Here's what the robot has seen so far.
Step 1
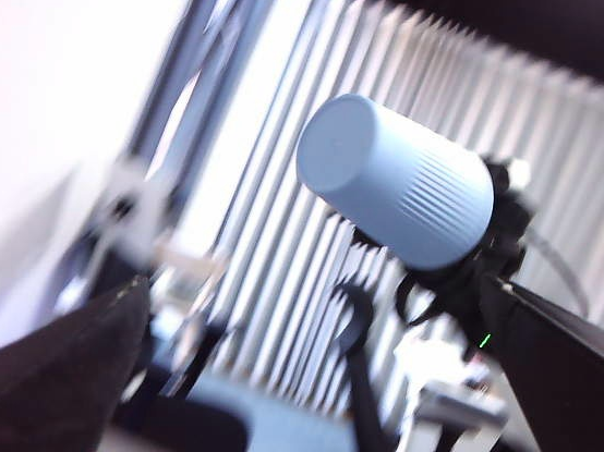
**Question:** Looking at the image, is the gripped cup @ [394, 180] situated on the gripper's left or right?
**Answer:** right

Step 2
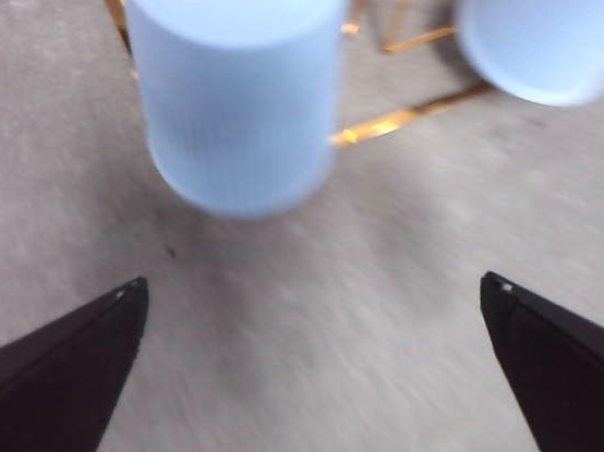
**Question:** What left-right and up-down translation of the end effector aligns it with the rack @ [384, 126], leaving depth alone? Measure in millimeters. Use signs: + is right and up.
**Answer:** (+39, +8)

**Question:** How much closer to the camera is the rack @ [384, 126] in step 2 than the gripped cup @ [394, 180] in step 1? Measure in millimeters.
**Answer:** 132

